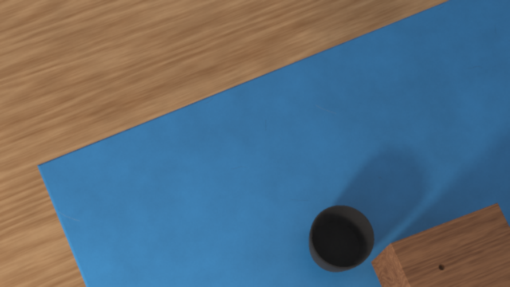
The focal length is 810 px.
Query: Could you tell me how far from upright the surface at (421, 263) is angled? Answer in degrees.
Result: 90 deg
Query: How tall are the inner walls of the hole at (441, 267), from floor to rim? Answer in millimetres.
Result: 5 mm
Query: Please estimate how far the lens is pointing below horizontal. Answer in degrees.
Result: 69 deg
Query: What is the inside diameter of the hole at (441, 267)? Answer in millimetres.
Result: 5 mm
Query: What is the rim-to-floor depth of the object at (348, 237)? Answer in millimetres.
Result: 38 mm
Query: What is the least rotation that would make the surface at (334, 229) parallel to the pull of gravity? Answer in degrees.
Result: 90 deg
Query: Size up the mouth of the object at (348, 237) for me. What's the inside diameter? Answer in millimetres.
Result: 53 mm
